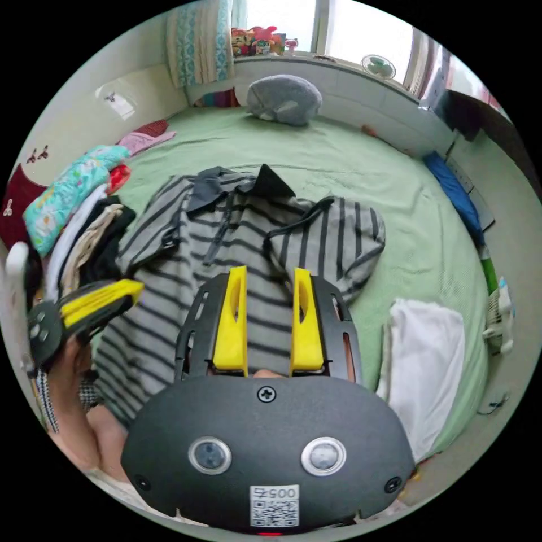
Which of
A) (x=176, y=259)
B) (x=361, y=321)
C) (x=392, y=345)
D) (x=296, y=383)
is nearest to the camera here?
(x=296, y=383)

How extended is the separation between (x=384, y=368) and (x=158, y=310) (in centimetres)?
38.5

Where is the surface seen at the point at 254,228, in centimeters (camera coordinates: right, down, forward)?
(-3.4, -8.4, 28.3)

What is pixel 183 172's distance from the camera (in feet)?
1.265

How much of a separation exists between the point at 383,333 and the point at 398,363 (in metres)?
0.065

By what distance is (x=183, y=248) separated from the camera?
273 mm

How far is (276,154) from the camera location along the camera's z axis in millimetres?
442

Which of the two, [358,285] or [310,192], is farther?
[310,192]

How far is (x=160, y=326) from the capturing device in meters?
0.221

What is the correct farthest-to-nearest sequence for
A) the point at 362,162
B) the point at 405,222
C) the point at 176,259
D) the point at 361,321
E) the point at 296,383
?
the point at 362,162
the point at 405,222
the point at 176,259
the point at 361,321
the point at 296,383

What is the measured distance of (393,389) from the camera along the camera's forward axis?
14.0 centimetres

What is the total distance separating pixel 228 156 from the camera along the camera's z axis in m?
0.421

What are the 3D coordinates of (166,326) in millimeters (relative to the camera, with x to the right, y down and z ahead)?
(-181, 90, 222)

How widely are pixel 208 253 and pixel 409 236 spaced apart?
48.4cm

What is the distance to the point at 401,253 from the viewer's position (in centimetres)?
28.9

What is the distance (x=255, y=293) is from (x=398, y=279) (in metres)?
0.286

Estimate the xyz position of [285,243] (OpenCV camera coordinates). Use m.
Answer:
(0.022, -0.052, 0.265)

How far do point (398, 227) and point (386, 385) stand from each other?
0.368 m

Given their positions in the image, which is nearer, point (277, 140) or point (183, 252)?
point (183, 252)

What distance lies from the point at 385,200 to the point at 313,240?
0.324 metres

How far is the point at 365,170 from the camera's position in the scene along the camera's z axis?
44.4 cm

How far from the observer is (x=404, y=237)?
311 millimetres

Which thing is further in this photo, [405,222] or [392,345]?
[405,222]
